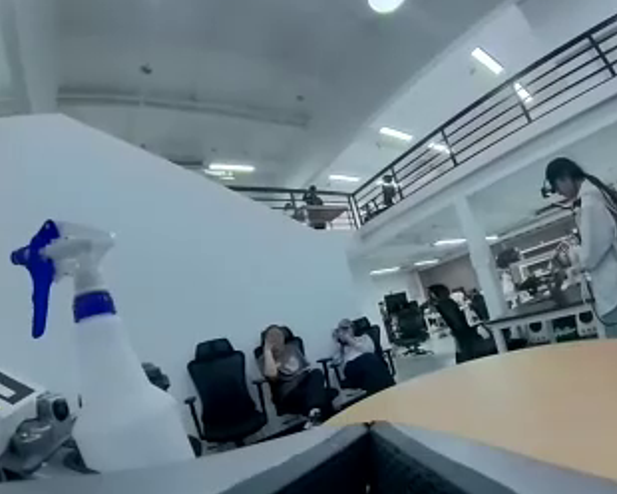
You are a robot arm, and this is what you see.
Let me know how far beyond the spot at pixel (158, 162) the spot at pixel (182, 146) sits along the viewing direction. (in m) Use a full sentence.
The spot at pixel (182, 146) is farther from the camera than the spot at pixel (158, 162) by 2.93 m.
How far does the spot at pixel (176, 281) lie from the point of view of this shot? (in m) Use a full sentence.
From where the picture was taken, the spot at pixel (176, 281) is about 2.35 m away.
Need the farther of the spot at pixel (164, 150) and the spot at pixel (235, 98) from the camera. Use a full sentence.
Comparing how far the spot at pixel (164, 150) and the spot at pixel (235, 98) are from the camera, the farther is the spot at pixel (164, 150).
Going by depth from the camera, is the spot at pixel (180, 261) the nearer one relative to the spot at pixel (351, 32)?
Yep.
